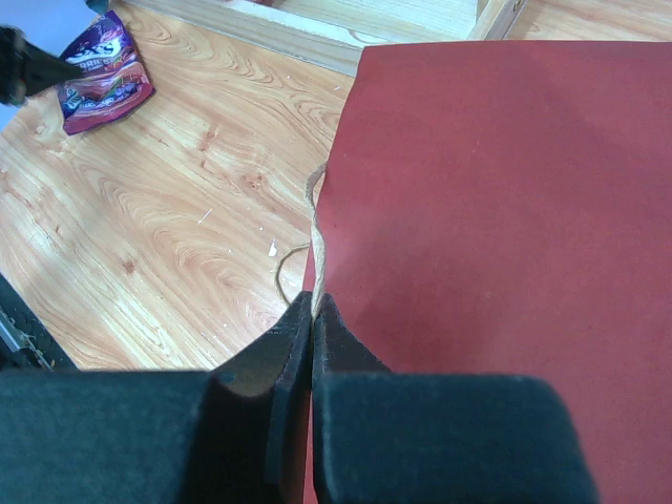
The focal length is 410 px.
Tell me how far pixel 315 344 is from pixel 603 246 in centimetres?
17.6

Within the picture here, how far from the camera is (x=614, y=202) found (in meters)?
0.209

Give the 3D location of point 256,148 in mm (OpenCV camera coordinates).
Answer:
(-84, -111, 451)

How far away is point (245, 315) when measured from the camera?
1.303 feet

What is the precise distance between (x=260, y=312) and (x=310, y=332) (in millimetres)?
297

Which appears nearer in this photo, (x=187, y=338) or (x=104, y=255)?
(x=187, y=338)

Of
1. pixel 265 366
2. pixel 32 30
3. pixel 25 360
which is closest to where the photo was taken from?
pixel 265 366

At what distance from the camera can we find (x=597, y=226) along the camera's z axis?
0.206 m

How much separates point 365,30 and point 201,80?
21.0cm

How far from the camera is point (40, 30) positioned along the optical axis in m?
0.590

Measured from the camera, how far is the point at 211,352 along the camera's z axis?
1.300 feet

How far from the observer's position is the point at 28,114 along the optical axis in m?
0.580

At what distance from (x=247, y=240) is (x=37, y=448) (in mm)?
397

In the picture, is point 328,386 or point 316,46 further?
point 316,46

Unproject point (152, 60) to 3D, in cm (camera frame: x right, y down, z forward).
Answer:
(-24.1, -25.2, 54.0)

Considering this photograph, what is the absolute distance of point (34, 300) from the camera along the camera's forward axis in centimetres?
47.8

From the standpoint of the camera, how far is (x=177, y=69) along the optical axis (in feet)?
1.711
